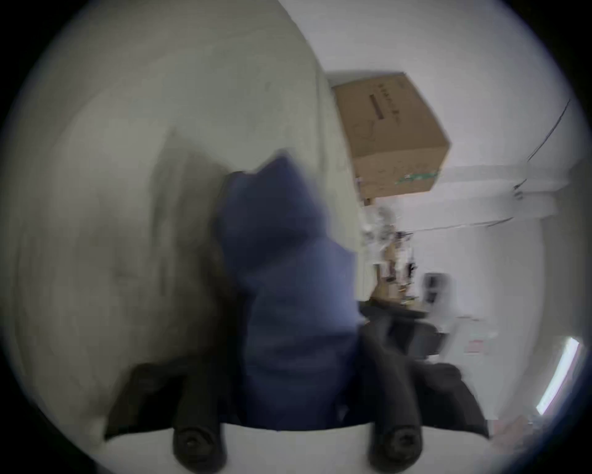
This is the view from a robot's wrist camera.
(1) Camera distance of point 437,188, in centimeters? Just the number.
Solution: 207
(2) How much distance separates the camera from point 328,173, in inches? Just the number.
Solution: 12
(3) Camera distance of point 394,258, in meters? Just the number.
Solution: 1.57
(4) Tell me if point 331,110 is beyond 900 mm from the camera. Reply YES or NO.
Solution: NO
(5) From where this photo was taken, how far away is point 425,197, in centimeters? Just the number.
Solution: 216
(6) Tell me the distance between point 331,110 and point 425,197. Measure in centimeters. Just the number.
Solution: 244
